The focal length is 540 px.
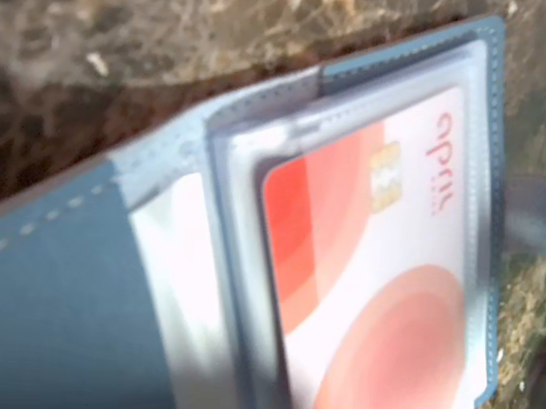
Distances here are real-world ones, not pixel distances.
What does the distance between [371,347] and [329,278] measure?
0.02 meters

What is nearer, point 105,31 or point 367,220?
point 105,31

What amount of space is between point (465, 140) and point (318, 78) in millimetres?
41

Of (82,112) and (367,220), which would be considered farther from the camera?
(367,220)

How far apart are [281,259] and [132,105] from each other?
3.2 centimetres

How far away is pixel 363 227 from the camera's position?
99mm

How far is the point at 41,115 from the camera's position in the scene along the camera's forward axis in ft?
0.23

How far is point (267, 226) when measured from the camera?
85 mm

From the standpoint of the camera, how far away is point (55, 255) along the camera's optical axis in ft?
0.21

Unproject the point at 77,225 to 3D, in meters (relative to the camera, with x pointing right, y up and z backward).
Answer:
(-0.023, -0.002, -0.066)

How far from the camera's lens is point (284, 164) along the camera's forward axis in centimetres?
8.4

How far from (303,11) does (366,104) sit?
0.061 ft

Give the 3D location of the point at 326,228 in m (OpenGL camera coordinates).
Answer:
(0.009, -0.003, -0.093)

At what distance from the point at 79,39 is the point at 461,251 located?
91mm

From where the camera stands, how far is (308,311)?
0.09 meters

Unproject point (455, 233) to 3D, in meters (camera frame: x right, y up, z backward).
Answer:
(0.041, -0.006, -0.119)

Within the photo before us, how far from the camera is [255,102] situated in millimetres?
85

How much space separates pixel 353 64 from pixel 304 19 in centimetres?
1.2

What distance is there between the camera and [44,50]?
0.224 ft

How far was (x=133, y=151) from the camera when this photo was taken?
0.07m
